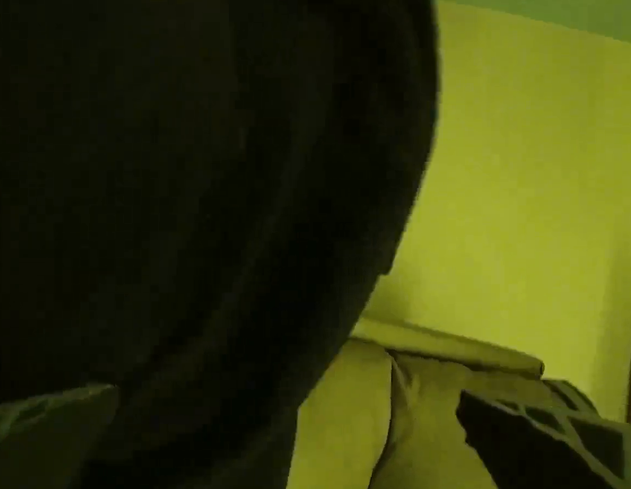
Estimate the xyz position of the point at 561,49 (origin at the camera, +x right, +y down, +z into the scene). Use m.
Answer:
(0.547, -0.431, 1.151)

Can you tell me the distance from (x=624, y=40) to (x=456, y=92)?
0.410 metres

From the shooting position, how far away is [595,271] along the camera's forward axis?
3.529ft

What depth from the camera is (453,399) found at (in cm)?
57.8

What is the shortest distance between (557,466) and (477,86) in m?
1.172

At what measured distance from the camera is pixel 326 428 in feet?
1.690

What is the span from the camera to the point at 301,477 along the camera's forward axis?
0.493 m

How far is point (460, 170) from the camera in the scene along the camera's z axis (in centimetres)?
111.7

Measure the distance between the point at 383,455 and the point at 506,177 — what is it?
2.429ft

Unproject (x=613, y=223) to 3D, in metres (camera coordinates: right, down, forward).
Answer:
(0.622, -0.044, 1.088)

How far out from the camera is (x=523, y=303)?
42.22 inches

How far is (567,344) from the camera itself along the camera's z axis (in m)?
1.058

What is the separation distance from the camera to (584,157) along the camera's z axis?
3.647 ft

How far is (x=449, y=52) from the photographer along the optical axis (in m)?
1.159

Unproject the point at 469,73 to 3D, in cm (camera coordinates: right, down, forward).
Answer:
(33.7, -37.2, 115.0)
